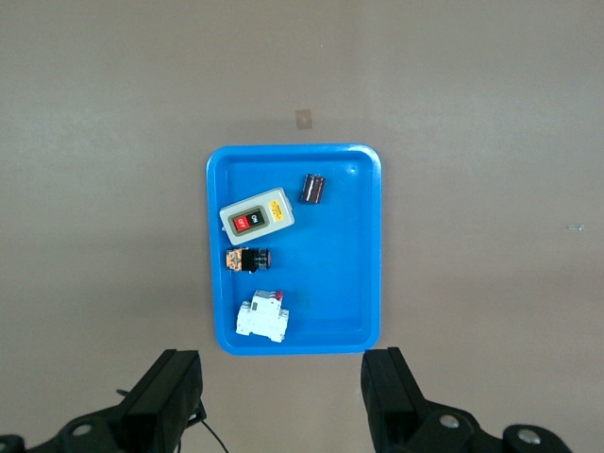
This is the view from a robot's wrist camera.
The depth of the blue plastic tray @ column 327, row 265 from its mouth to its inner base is 0.031 metres.
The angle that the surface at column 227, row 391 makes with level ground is 0 deg.
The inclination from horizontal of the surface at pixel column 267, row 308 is 6 deg.
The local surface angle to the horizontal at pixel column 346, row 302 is 1 deg.
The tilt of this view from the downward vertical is 8 deg.
